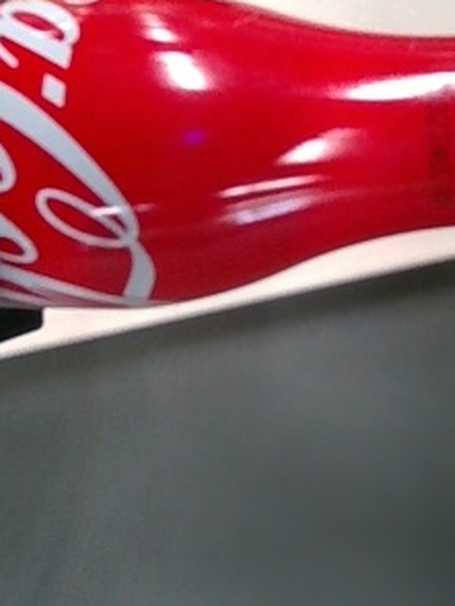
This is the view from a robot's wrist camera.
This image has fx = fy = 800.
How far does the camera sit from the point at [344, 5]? Around 255 mm.
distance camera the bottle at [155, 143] Around 106 mm.
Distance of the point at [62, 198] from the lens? Around 111 mm.
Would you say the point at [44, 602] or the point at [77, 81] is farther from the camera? The point at [44, 602].
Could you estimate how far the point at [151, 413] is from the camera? Around 248 mm.
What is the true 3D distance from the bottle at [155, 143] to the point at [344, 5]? Around 175 mm.
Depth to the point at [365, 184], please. Around 107 mm.
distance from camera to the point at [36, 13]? Around 115 mm.
